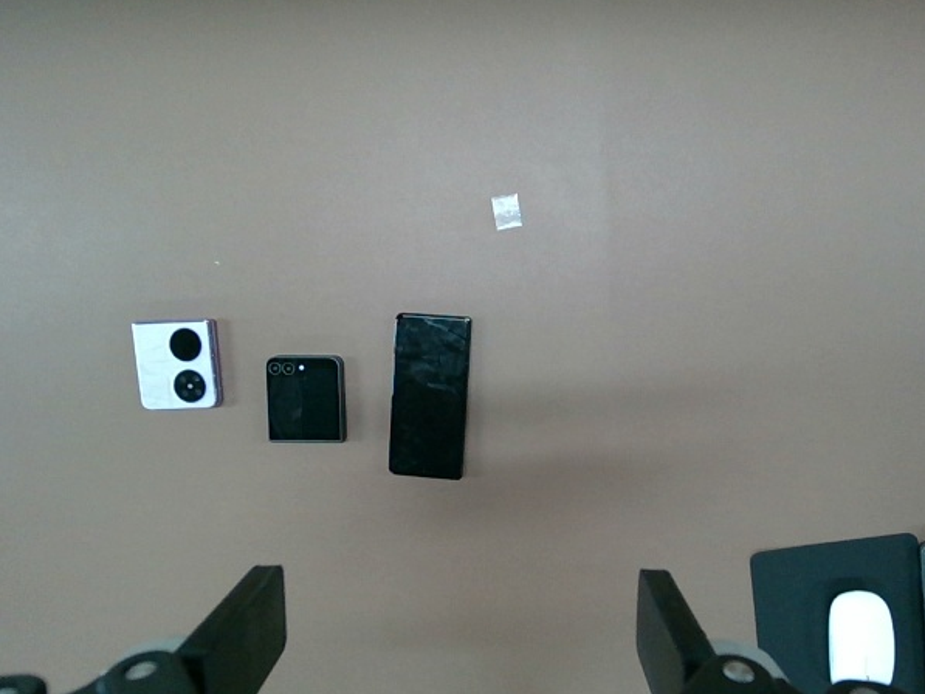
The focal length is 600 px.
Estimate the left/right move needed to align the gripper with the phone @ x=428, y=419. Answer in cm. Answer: Left 5.8cm
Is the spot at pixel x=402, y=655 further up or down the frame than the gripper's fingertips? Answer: Down
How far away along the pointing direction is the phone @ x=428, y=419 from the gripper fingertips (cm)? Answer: 39.8cm
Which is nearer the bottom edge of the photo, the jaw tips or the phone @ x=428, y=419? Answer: The jaw tips
